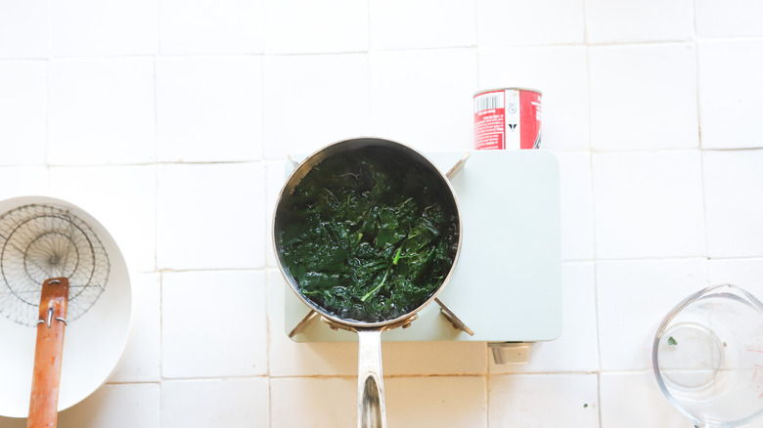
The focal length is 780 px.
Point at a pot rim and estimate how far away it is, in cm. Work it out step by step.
Position in the image: (314, 162)
Edge pixels: (347, 139), (375, 328)
Apparent size = √((375 - 347)² + (328 - 139)²) = 191 px
True size ≈ 19.4 cm
Depth = focal length × true size / apparent size = 780 × 19.4 / 191 = 79.2 cm
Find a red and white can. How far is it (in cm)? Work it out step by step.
Position in the image: (508, 119)
Edge pixels: (474, 124), (540, 113)
Apparent size = √((540 - 474)² + (124 - 113)²) = 67 px
True size ≈ 7.3 cm
Depth = focal length × true size / apparent size = 780 × 7.3 / 67 = 85.0 cm
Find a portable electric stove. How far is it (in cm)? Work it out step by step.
Position in the image: (486, 262)
Edge pixels: (294, 340), (559, 190)
Apparent size = √((559 - 294)² + (340 - 190)²) = 305 px
True size ≈ 32.7 cm
Depth = focal length × true size / apparent size = 780 × 32.7 / 305 = 83.6 cm
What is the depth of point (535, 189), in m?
0.844
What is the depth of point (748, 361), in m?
0.891
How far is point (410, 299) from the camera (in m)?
0.788
